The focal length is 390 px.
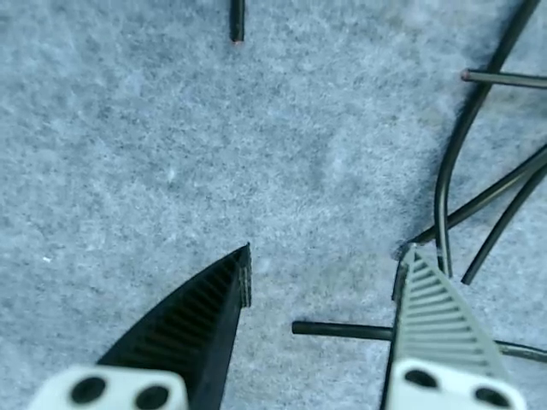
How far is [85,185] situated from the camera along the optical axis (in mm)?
131

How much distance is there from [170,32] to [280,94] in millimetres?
35

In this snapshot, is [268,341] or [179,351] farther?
[268,341]

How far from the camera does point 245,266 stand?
0.117 meters

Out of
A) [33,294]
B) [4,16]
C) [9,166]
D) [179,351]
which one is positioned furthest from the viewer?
[33,294]

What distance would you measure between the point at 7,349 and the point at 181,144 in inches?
5.13

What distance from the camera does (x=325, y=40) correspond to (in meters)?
0.108

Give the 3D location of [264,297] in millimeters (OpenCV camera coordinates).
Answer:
(-4, 37, 155)

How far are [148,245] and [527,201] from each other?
135 mm

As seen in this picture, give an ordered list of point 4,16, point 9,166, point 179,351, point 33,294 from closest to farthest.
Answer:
point 179,351 < point 4,16 < point 9,166 < point 33,294

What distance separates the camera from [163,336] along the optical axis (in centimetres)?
8.8

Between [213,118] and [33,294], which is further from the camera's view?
[33,294]

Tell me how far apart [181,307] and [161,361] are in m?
0.017

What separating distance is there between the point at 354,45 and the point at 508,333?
0.456ft

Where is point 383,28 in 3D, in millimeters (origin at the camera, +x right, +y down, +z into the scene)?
(30, -49, 107)

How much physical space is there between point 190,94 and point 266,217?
0.159 feet

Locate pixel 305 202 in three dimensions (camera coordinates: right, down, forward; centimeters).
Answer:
(1.1, -0.1, 13.4)

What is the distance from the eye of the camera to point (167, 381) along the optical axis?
0.239 ft

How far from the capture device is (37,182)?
13.0cm

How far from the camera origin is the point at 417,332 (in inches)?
3.42

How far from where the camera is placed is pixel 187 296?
3.99 inches

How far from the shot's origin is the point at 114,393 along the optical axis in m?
0.070
